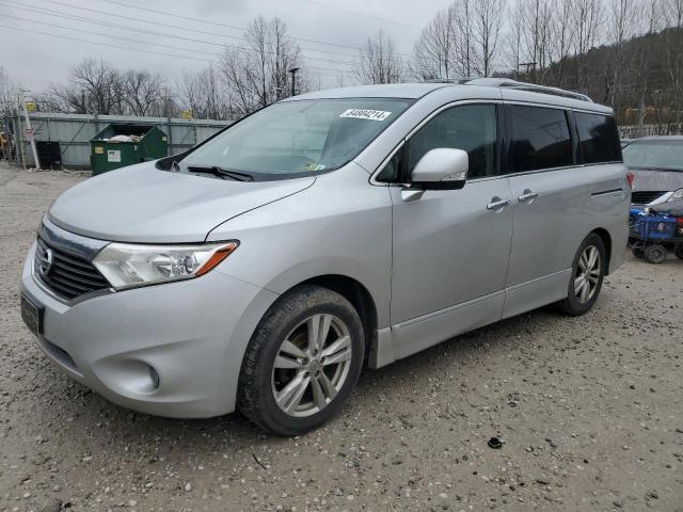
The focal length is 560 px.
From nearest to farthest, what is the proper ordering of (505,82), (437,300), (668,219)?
(437,300) → (505,82) → (668,219)

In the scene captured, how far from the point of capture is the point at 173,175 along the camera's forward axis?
319 cm

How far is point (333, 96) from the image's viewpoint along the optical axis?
374 cm

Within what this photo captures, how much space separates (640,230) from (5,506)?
25.1 ft

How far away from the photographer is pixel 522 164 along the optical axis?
155 inches

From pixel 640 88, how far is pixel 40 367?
81.6 ft

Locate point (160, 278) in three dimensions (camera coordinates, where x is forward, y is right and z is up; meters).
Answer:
(2.33, -0.75, -0.10)

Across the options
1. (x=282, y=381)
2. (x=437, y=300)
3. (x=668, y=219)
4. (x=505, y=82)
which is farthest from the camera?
(x=668, y=219)

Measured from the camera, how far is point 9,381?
333 cm

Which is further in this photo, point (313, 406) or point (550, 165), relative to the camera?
point (550, 165)

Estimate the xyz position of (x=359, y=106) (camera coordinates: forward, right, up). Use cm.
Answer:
(343, 11, 92)

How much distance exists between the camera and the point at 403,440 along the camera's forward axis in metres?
2.90

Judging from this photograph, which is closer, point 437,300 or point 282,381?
point 282,381

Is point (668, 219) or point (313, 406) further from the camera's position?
point (668, 219)

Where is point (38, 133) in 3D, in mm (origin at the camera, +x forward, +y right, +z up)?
(23500, -12676, 5119)

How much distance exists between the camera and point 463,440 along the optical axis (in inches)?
115

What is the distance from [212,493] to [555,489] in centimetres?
154

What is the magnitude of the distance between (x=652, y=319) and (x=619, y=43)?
2177cm

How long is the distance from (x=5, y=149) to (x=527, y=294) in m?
33.8

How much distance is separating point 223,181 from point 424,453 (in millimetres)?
1715

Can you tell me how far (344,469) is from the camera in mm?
2637

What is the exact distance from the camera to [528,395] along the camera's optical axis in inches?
136

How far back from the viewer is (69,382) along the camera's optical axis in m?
3.31
